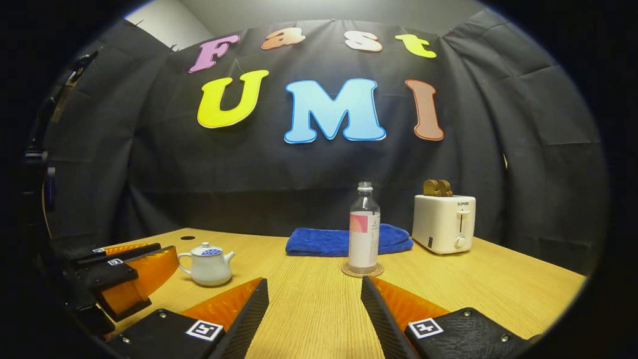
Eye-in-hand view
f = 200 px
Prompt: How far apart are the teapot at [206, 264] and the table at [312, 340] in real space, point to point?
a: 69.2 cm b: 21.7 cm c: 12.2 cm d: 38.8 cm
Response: b

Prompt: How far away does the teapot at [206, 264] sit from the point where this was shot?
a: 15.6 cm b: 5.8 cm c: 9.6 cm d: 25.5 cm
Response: d

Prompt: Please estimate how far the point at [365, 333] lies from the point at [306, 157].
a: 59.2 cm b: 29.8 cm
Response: a

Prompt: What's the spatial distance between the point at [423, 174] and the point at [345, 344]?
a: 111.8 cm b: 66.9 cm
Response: b

